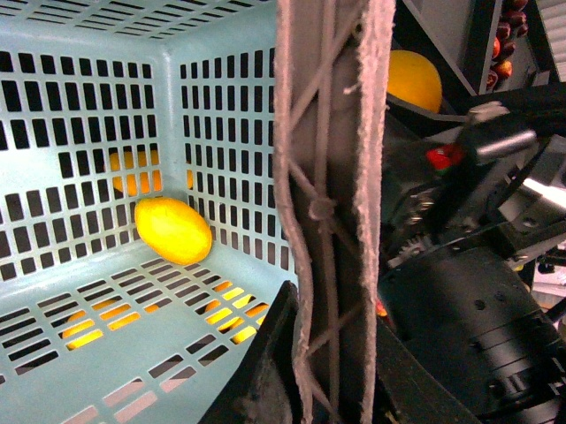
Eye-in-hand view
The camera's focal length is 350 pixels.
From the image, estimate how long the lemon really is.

Around 8 centimetres, longest side.

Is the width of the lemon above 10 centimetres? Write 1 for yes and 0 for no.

0

